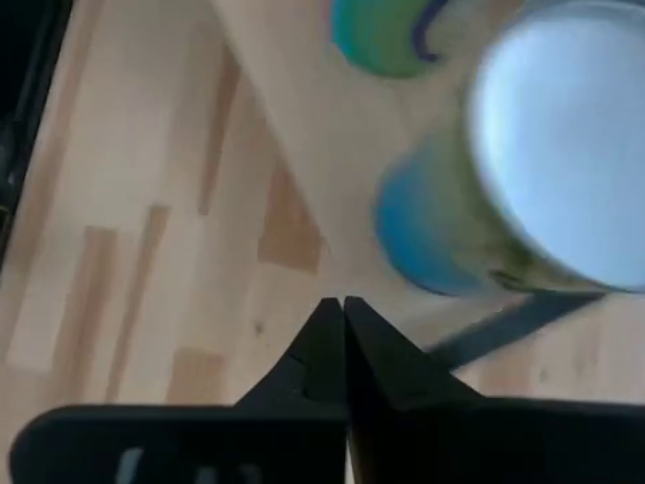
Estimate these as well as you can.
the surface at x=12, y=324 or the surface at x=360, y=109 in front:
The surface at x=360, y=109.
camera depth of the surface at x=8, y=129:
32.2 cm.
the surface at x=391, y=367 depth (from camera):
7.0 cm.
direct distance the surface at x=12, y=324–the surface at x=8, y=129:
15.1 cm.
